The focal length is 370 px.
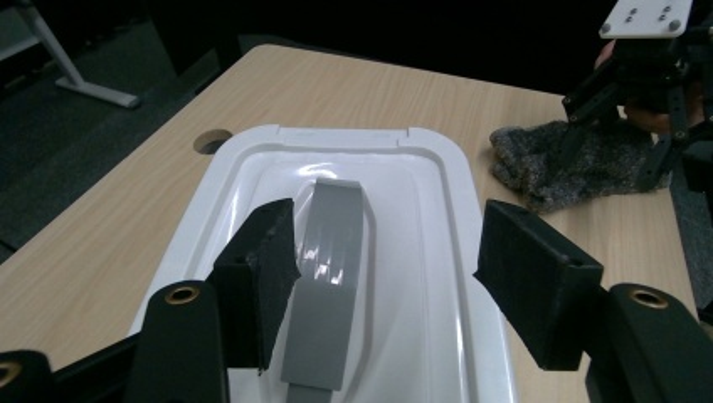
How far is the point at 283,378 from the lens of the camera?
0.14 meters

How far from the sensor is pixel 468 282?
17.7 centimetres

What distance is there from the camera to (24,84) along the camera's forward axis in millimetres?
1827

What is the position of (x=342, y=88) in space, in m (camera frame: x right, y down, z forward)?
(-0.021, -0.165, 0.530)

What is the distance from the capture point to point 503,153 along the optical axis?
392mm

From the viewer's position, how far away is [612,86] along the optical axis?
12.88 inches

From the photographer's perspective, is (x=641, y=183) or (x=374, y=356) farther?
(x=641, y=183)

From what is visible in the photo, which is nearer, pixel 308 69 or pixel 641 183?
pixel 641 183

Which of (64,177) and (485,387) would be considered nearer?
(485,387)

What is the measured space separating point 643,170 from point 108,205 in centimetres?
51.0

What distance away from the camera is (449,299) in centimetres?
17.9

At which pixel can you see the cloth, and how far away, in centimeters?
(570, 158), 34.2 centimeters

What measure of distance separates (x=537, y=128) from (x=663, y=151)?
0.15 m

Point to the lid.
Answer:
(419, 202)

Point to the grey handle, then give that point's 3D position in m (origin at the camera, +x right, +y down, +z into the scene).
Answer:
(332, 252), at (-0.010, 0.021, 0.151)

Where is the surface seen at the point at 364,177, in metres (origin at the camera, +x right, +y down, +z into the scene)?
(0.005, -0.016, 0.232)

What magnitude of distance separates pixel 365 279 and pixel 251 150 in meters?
0.13

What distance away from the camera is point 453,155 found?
0.24m

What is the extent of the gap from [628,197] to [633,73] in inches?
5.34

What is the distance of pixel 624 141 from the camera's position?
14.83 inches
